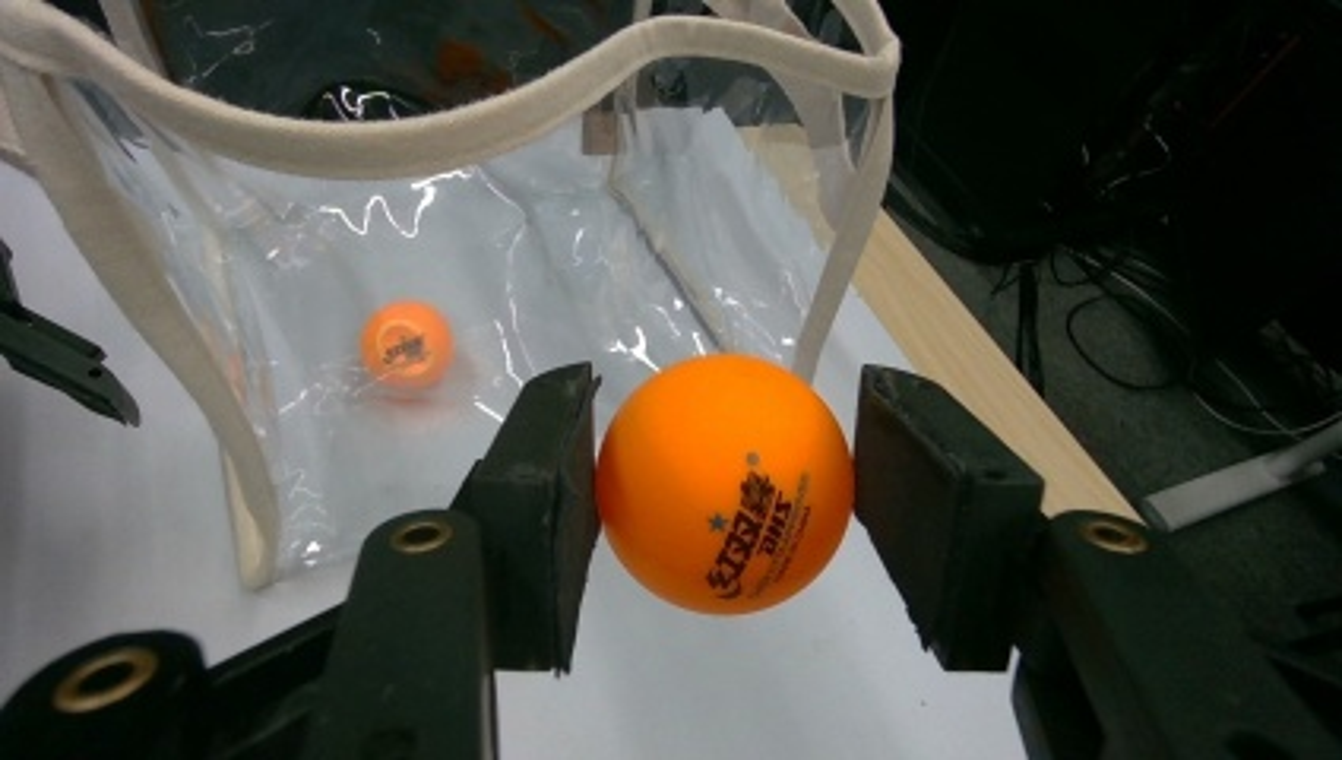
Give the 3D distance separating the orange ball at [723, 463] and the bag at [609, 188].
A. 23 cm
B. 39 cm
Answer: B.
Does the orange ball at [723, 463] measure wider than 2 cm across?
A. Yes
B. No
Answer: A.
What's the distance from my viewpoint to the orange ball at [723, 463]?
A. 35 cm
B. 4 cm
C. 16 cm
D. 8 cm
Answer: D.
Along the viewing direction, how far away is the bag?
A. 11 cm
B. 44 cm
C. 27 cm
D. 17 cm
Answer: B.
